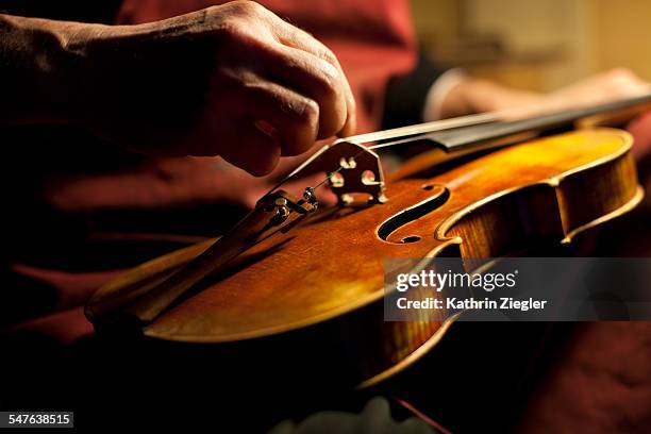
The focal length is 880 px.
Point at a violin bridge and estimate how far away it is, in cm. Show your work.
Pixel: (354, 173)
Edge pixels: (333, 144), (376, 202)
Apparent size = sqrt((376 - 333)^2 + (202 - 144)^2) = 72 px
Actual size: about 3.9 cm
Distance from the camera = focal length * actual size / apparent size = 880 * 3.9 / 72 = 47.7 cm
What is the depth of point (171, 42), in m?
0.410
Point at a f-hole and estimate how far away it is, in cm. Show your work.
Pixel: (412, 216)
Edge pixels: (380, 237), (449, 192)
Apparent size = sqrt((449 - 380)^2 + (237 - 192)^2) = 82 px
Actual size: about 4.3 cm
Distance from the camera = focal length * actual size / apparent size = 880 * 4.3 / 82 = 46.1 cm
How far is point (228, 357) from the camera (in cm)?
35.8
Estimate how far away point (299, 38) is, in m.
0.434
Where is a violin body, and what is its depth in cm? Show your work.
Pixel: (354, 248)
Edge pixels: (99, 324), (631, 163)
Apparent size = sqrt((631 - 99)^2 + (324 - 163)^2) = 556 px
Actual size: about 26.7 cm
Distance from the camera = focal length * actual size / apparent size = 880 * 26.7 / 556 = 42.3 cm
